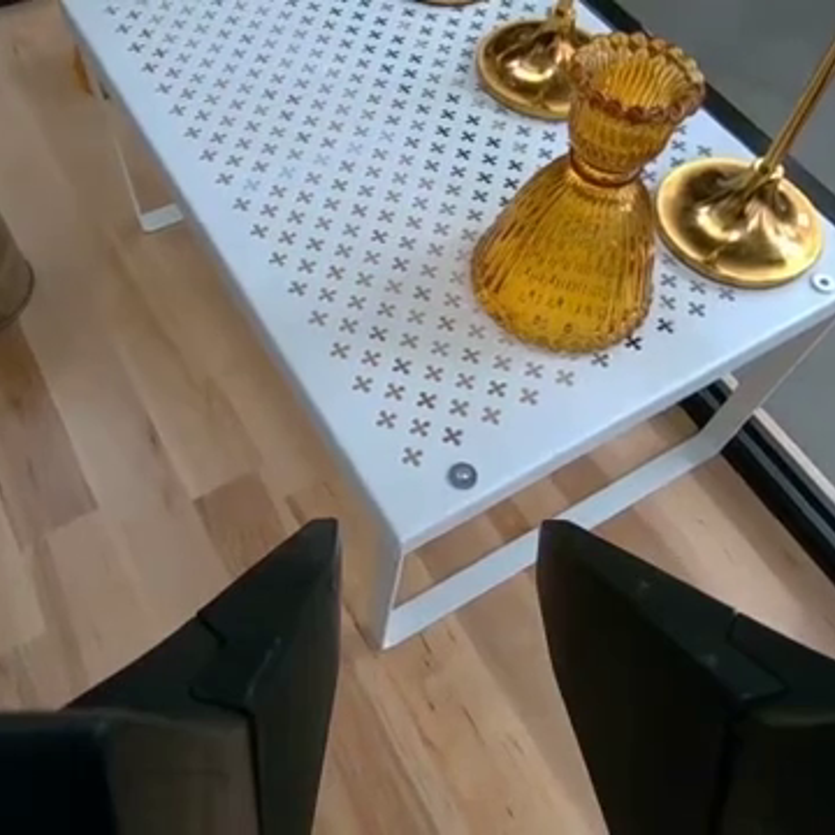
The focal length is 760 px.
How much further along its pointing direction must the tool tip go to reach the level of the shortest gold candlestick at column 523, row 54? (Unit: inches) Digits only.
11.0
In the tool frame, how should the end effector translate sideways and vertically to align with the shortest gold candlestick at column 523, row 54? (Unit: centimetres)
right 5.1, up 9.1
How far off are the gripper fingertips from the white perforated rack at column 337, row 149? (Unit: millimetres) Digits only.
250
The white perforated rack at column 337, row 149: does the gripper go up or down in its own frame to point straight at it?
up
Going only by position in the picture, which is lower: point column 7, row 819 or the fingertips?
point column 7, row 819
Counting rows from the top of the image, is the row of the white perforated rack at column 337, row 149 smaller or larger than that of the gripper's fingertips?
smaller
